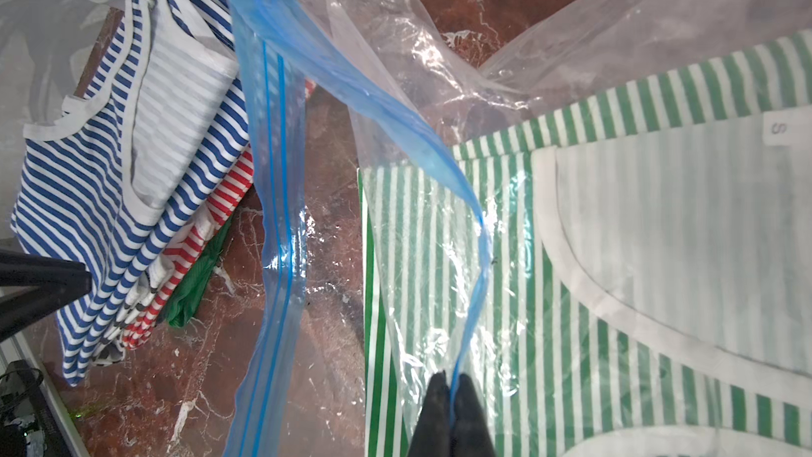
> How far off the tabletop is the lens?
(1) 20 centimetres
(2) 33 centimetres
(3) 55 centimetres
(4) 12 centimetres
1
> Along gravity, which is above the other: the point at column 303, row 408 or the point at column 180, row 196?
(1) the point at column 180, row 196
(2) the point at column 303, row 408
1
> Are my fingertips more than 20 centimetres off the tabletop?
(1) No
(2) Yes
1
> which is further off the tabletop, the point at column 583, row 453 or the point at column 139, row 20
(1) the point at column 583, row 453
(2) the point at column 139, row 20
2
